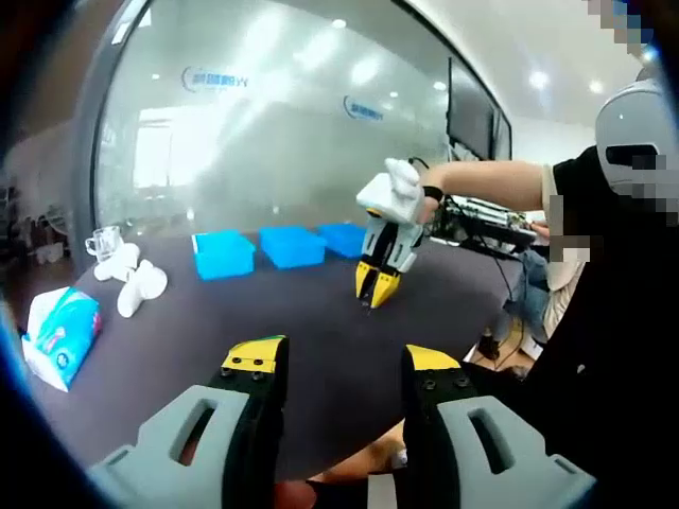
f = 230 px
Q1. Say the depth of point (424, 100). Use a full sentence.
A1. In camera coordinates, point (424, 100) has a depth of 1.115m.

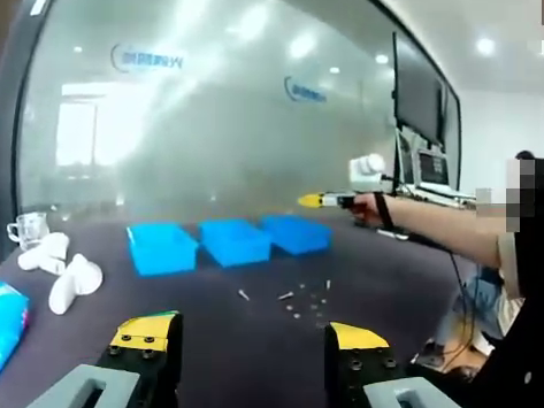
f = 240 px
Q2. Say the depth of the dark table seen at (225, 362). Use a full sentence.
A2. In camera coordinates, the dark table seen at (225, 362) has a depth of 0.225m.

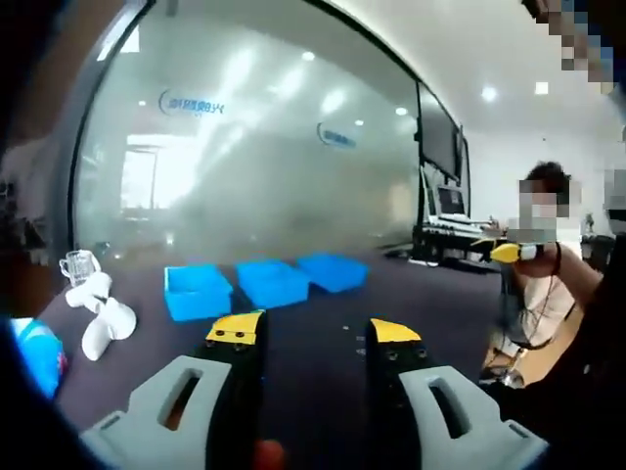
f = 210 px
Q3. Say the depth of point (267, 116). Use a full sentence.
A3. In camera coordinates, point (267, 116) has a depth of 0.675m.

